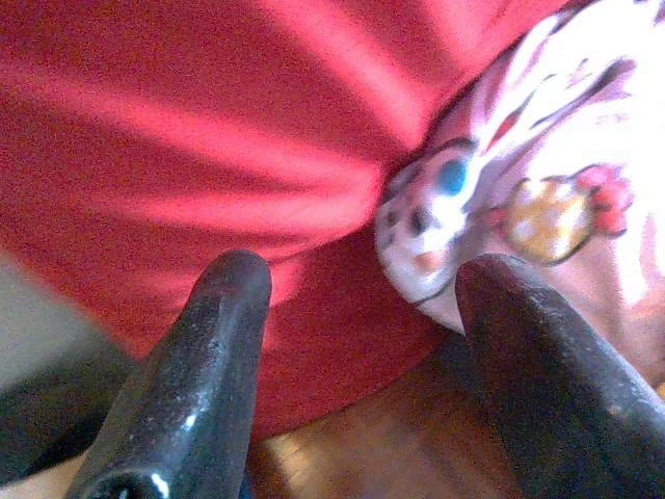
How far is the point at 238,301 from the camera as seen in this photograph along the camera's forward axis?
2.97 inches

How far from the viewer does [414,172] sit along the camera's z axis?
34.3cm

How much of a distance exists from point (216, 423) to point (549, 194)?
32.9 cm

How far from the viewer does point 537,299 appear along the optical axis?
0.074m

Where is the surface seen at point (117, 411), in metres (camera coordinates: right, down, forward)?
(-0.030, 0.023, 0.058)

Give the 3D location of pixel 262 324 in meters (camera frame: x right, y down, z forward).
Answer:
(-0.016, 0.017, 0.093)

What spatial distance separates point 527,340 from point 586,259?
0.940 ft

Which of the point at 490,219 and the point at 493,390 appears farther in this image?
the point at 490,219

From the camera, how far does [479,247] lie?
344mm

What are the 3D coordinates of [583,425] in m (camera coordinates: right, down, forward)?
(0.035, 0.025, 0.058)

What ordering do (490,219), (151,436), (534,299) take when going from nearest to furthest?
(151,436) < (534,299) < (490,219)

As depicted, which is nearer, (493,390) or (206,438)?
(206,438)

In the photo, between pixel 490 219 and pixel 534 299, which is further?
pixel 490 219

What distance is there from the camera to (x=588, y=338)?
0.212ft

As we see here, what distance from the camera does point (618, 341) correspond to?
1.012 ft

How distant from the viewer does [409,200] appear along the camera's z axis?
34.0 cm

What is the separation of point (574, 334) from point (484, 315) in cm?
2.4

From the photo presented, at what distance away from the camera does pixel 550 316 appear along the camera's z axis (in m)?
0.069

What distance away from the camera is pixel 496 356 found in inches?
3.29

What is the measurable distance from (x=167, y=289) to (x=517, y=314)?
0.213 meters

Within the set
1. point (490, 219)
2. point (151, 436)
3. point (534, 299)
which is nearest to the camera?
point (151, 436)
